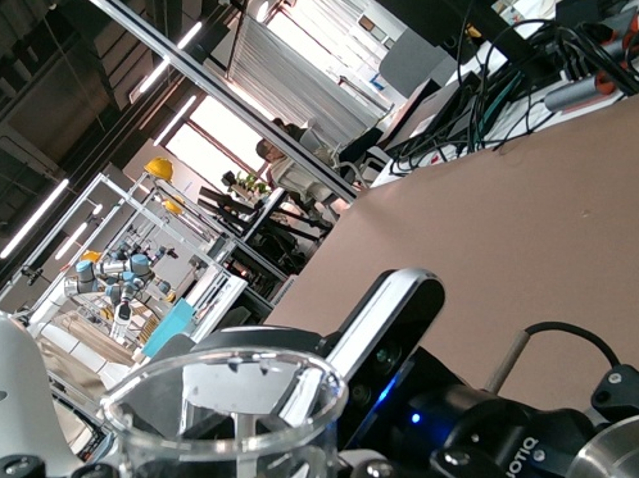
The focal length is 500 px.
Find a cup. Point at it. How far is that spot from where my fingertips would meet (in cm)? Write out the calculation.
Where the fingertips would meet: at (248, 422), depth ≈ 16.4 cm
Cup: at (225, 431), depth ≈ 13.2 cm
Ahead = object depth - fingertip depth = 13.2 - 16.4 = -3.2 cm
Right of the fingertips ≈ -0.4 cm
Down from the fingertips ≈ -0.9 cm
Straight-line distance = √(ahead² + right² + down²) = √((-3.2)² + (-0.4)² + (-0.9)²) = 3.3 cm
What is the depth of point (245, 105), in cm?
137.1
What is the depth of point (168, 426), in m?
0.129
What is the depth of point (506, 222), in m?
0.615
